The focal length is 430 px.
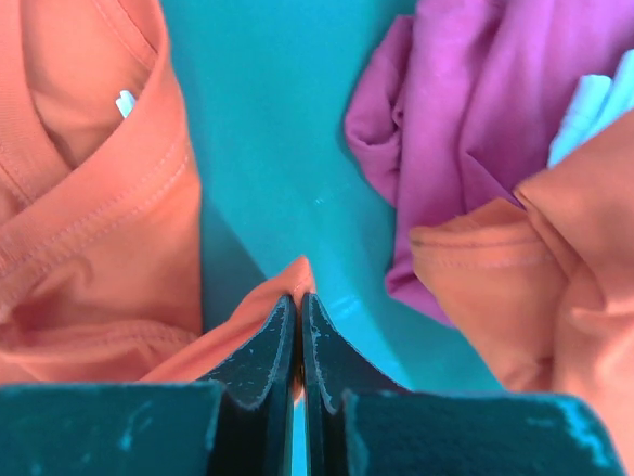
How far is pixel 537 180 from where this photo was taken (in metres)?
0.149

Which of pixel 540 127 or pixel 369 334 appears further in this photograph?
pixel 369 334

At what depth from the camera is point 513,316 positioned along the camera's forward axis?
0.550 feet

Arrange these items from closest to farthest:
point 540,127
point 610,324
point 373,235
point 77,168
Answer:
point 610,324 < point 77,168 < point 540,127 < point 373,235

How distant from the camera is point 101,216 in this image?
17.0 centimetres

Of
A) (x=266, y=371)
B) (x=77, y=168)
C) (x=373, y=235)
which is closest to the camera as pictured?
(x=266, y=371)

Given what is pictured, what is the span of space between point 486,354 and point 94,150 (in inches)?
7.42

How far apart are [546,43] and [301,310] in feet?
0.508

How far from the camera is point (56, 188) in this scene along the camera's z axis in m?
0.163

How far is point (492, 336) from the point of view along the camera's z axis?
17.8 cm

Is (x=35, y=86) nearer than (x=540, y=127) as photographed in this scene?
Yes

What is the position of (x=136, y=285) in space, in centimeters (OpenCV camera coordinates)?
(-7.8, 2.1, 18.1)

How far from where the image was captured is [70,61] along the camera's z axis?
0.551 feet

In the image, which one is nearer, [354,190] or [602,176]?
[602,176]

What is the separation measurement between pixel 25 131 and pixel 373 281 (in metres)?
0.173

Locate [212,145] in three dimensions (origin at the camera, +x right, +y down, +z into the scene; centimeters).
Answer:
(-4.8, -4.2, 19.5)

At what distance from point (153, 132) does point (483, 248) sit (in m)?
0.136

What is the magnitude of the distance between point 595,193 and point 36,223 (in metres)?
0.202

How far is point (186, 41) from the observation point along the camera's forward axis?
0.185m

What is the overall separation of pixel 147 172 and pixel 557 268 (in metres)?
0.159

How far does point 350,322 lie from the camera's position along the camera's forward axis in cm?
23.3

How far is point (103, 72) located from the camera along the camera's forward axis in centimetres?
17.3

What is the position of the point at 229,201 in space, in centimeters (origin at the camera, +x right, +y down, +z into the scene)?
(-4.2, -1.7, 20.1)
